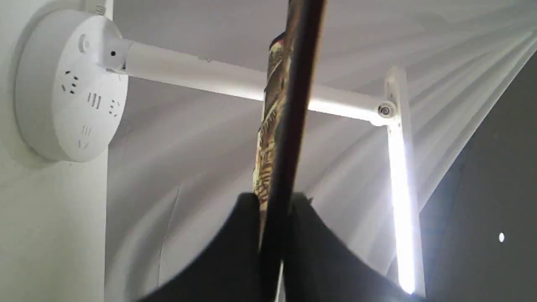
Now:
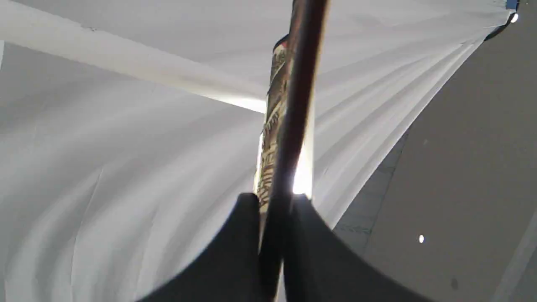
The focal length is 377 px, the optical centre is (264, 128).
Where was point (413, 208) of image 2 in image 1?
[488, 207]
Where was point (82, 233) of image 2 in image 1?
[167, 245]
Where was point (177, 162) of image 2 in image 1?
[248, 174]
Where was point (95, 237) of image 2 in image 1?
[178, 248]
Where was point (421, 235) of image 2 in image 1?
[501, 233]
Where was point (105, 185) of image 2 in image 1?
[184, 199]
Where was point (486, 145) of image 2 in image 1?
out of view
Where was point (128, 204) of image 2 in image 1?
[205, 216]
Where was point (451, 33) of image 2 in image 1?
[520, 21]
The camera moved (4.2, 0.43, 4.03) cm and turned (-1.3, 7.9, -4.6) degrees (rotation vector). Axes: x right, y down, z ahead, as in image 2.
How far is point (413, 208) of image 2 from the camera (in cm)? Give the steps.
Same point in image 1: (488, 207)
Lens distortion: small
Corrected for the turn = (488, 207) rotated by (1.3, -7.9, 4.6) degrees = (416, 208)
Disparity in x = 416 - 413 = 3 px, too small to triangulate
Estimated depth: about 362.6 cm
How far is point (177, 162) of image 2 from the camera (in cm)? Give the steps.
Same point in image 1: (248, 174)
Lens distortion: small
Corrected for the turn = (248, 174) rotated by (1.3, -7.9, 4.6) degrees = (192, 162)
Disparity in x = 192 - 177 = 15 px
Pixels from centre = 192 - 264 = -72 px
Depth = (focal length * move right - pixels from centre * move ahead) / disparity = (377 * 4.2 - (-72) * 4.03) / 15 = (1583.4 - (-290.16)) / 15 = 1873.56 / 15 = 124.9 cm
